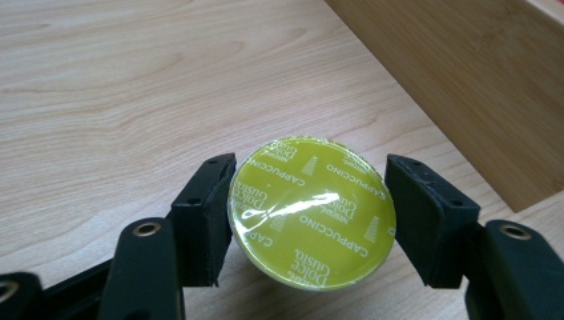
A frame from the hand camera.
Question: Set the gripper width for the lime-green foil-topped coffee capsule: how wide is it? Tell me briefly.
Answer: Approximately 4.5 cm.

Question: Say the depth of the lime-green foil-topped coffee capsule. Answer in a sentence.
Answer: That's 7.5 cm.

